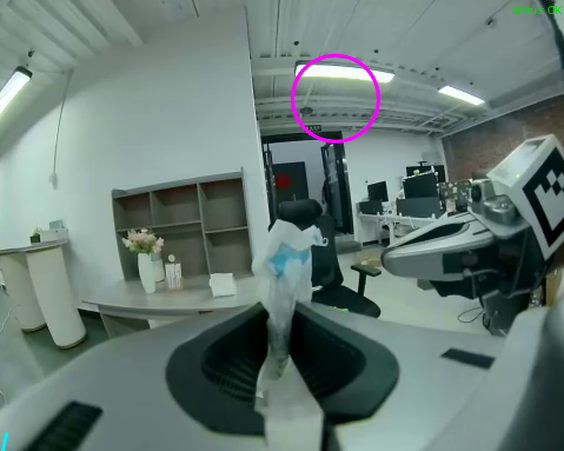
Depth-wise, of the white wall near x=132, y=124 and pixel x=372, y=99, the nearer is the white wall near x=132, y=124.
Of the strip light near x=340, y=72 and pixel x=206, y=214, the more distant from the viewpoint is the strip light near x=340, y=72.
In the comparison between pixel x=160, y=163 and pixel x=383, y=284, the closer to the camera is pixel x=160, y=163.
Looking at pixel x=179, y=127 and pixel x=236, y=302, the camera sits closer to pixel x=236, y=302.
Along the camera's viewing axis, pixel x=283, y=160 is three hundred seventy centimetres out.
